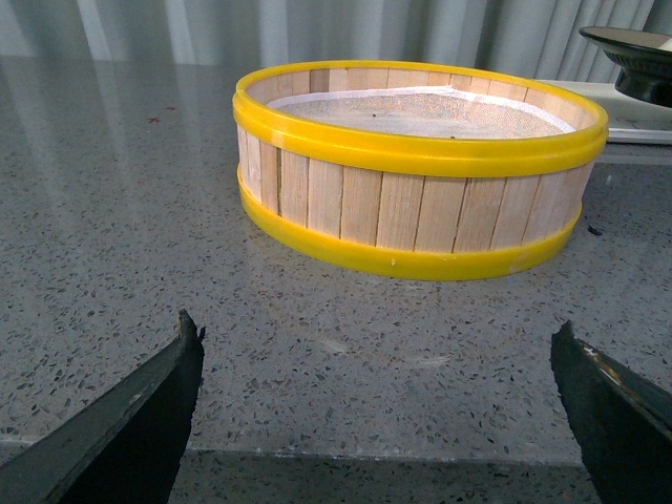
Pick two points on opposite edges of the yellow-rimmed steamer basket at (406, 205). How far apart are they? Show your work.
True size ≈ 17.9 cm
Edges: (239, 153), (584, 187)
Apparent size = √((584 − 239)² + (187 − 153)²) = 347 px
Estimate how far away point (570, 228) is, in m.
0.224
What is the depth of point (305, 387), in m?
0.143
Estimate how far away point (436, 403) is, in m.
0.140
